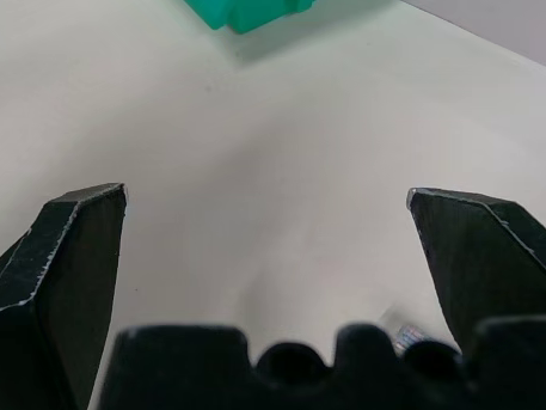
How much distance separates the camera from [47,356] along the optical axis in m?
0.059

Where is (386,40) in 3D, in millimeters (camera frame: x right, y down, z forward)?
(60, -88, 252)

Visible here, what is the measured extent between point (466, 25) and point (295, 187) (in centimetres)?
14.7

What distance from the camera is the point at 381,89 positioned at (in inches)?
9.15

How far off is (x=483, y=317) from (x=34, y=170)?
17.9 centimetres

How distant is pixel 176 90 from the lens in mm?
222

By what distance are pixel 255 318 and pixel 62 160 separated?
106 millimetres

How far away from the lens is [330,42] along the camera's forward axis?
9.70 inches

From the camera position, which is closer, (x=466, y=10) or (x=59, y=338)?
(x=59, y=338)

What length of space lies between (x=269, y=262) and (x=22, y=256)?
0.123 meters

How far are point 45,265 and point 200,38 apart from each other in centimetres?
20.5

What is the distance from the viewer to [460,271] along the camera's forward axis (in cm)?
8.5

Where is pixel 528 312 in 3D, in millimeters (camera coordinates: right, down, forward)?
(35, 15, 68)

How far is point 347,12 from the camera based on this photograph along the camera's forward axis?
0.258 meters

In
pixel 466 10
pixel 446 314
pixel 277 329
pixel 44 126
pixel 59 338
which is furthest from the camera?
pixel 466 10

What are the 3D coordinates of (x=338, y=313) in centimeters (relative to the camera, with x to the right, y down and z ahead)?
(2.3, 3.8, 17.0)

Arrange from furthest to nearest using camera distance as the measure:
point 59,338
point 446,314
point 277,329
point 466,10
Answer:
point 466,10, point 277,329, point 446,314, point 59,338

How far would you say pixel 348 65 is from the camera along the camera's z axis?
24.0 cm

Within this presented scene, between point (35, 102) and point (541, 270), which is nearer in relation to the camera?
point (541, 270)

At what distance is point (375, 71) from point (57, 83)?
0.157 metres

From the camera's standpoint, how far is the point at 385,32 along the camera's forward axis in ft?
0.835

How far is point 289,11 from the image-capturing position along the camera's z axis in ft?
0.802

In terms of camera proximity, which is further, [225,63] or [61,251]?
[225,63]
